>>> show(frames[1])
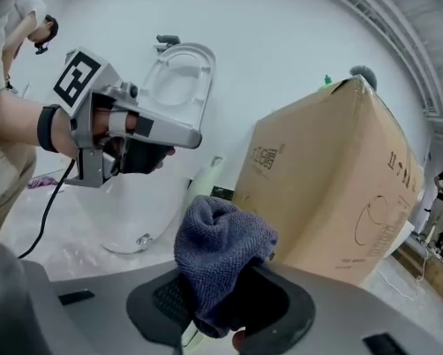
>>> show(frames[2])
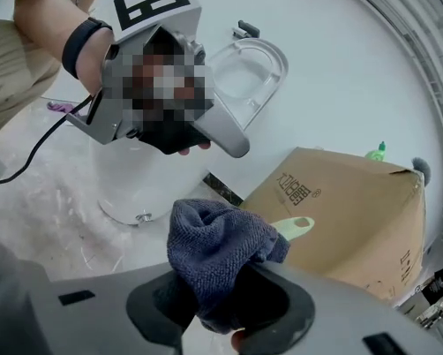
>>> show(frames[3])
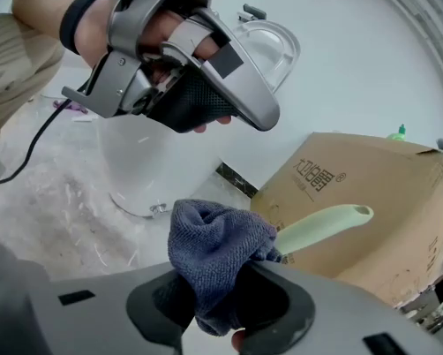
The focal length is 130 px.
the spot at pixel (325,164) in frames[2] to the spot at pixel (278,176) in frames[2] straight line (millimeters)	332
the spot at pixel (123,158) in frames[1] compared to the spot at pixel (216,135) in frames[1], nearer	spot at pixel (123,158) in frames[1]
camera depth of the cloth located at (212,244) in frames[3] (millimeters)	82
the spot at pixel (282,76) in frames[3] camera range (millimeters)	495
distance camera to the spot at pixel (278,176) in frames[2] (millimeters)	745
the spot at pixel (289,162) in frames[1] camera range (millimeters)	347
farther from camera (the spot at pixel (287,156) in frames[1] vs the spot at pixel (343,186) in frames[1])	spot at pixel (287,156) in frames[1]
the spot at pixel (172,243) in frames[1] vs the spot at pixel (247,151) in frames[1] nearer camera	spot at pixel (172,243) in frames[1]
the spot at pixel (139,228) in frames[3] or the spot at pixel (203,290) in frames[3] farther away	spot at pixel (139,228) in frames[3]
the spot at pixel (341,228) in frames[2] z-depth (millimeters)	219
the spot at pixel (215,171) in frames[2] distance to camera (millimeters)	994
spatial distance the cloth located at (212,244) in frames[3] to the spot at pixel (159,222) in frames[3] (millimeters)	393
